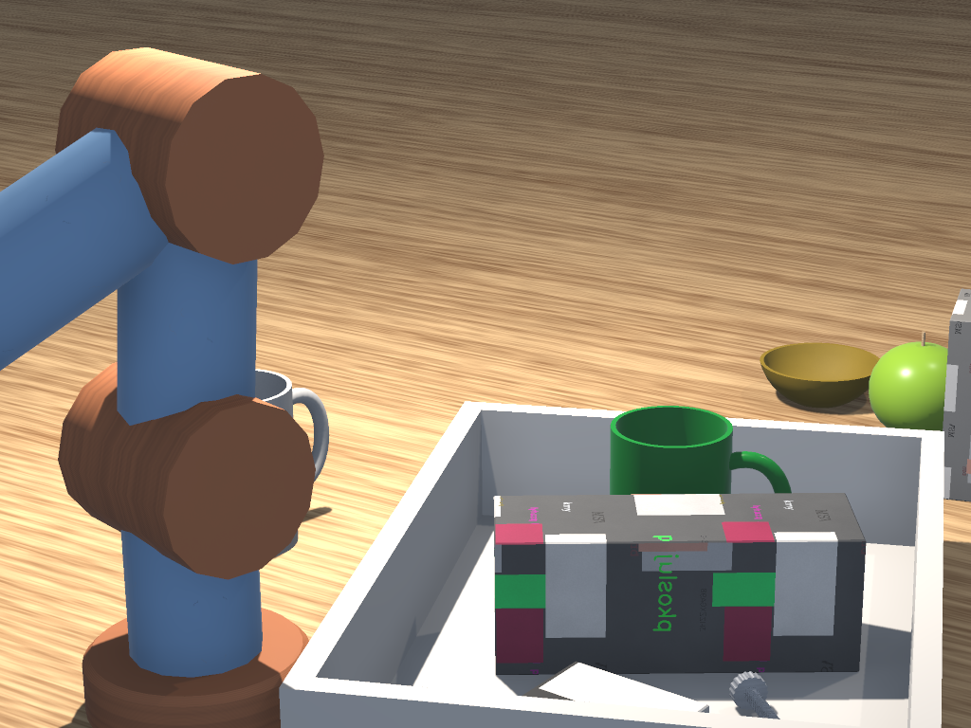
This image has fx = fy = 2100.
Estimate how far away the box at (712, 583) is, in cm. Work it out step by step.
True span ≈ 19.6 cm
Endpoints: (495, 585), (863, 582)
Span in pixels = √((863 - 495)² + (585 - 582)²) = 368 px
Distance = focal length · true span / span in pixels = 2100 · 19.6 / 368 = 111.8 cm
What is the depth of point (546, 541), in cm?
111.3
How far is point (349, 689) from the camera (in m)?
0.97
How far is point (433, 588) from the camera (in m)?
1.22
